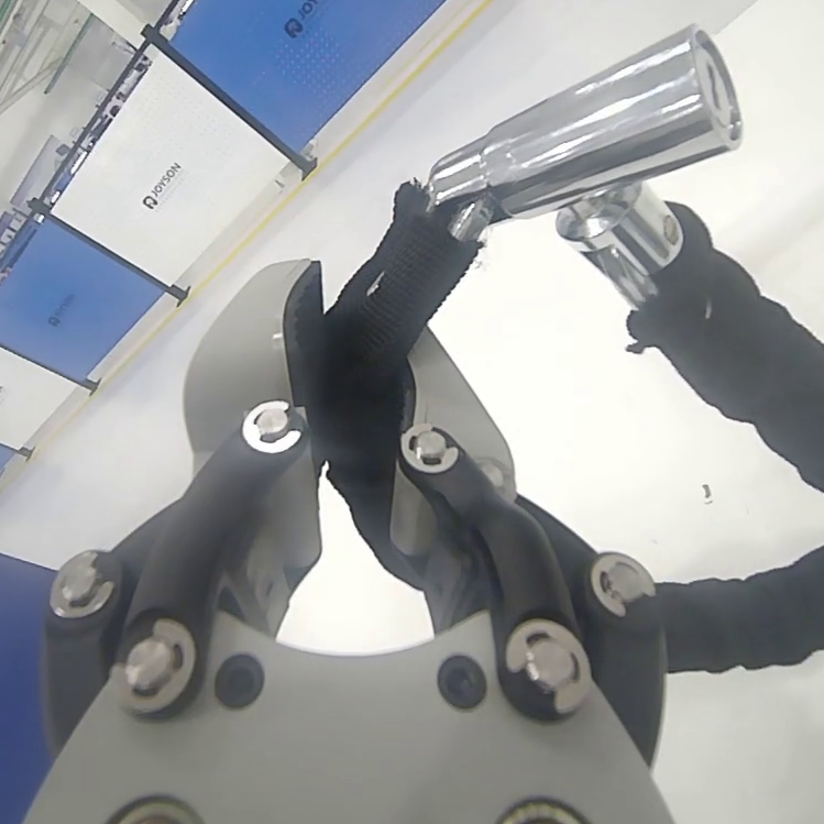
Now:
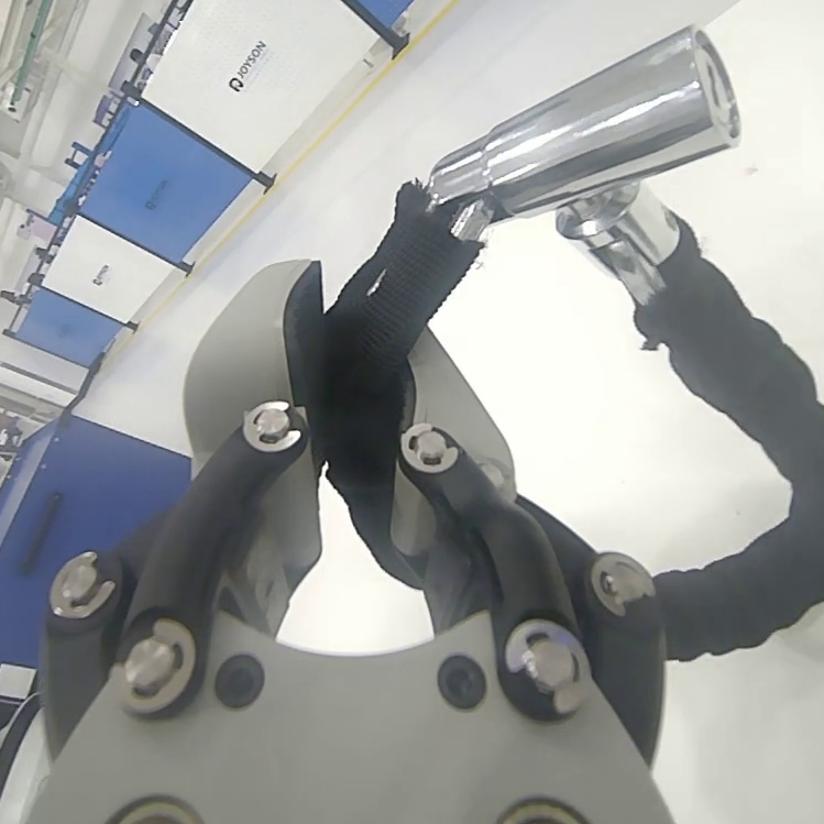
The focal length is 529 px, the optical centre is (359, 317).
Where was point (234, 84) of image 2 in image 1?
[148, 201]
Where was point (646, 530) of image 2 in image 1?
hidden
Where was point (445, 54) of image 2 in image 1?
[351, 175]
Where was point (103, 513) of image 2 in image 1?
[8, 657]
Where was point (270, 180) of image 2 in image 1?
[183, 293]
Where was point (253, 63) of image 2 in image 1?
[167, 182]
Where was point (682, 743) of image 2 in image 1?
hidden
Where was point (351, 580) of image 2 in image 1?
hidden
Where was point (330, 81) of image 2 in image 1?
[242, 200]
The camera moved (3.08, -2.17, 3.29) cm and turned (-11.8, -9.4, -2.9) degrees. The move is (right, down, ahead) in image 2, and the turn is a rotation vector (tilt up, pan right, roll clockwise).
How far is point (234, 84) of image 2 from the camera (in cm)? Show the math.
In image 1: (148, 201)
Lens distortion: small
Corrected for the turn = (148, 201) rotated by (11.8, 9.4, 2.9) degrees = (241, 80)
Shift in x = 241 - 234 = 7 px, too small to triangulate
Depth: about 345.0 cm
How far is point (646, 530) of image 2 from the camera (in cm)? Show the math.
In image 1: hidden, so can't triangulate
Depth: about 30.3 cm
